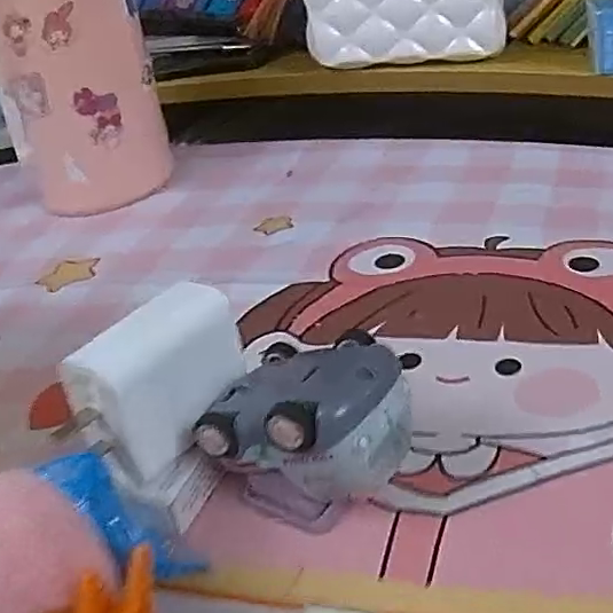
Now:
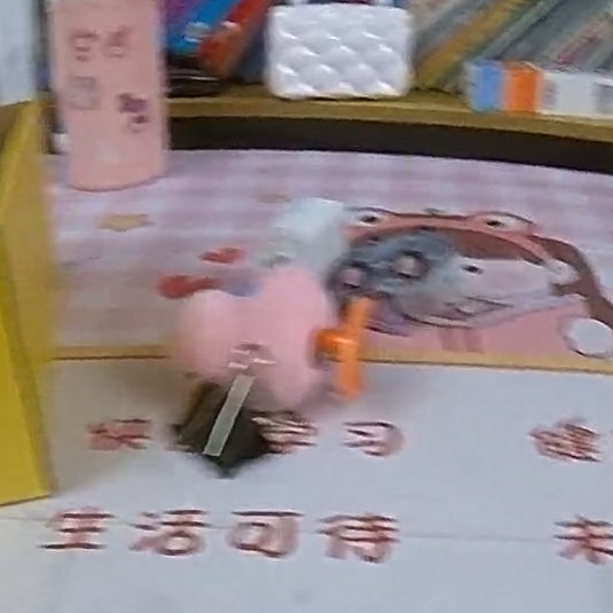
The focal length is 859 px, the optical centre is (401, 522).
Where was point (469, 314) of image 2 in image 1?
[459, 481]
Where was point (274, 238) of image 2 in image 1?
[80, 380]
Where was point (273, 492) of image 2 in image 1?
out of view
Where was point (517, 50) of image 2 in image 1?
out of view
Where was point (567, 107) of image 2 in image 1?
out of view
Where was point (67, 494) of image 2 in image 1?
out of view
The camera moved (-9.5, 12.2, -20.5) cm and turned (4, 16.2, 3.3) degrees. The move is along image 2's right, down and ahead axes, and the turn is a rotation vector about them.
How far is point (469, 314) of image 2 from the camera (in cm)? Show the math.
In image 1: (459, 481)
Lens distortion: small
With the camera's turn undone = (459, 481) rotated by (-4, -16.2, -3.3) degrees = (212, 545)
Parallax in x = 212 − 469 = -257 px
Pixels from centre = 212 − 401 = -189 px
Depth = (focal length × move right − pixels from centre × move ahead) / parallax = (859 × (-9.5) − (-189) × (-20.5)) / (-257) = (-8160.5 − 3874.5) / (-257) = -12035 / (-257) = 46.8 cm
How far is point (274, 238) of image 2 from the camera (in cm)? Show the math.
In image 1: (80, 380)
Lens distortion: too large to triangulate
Estimated depth ≈ 40.8 cm
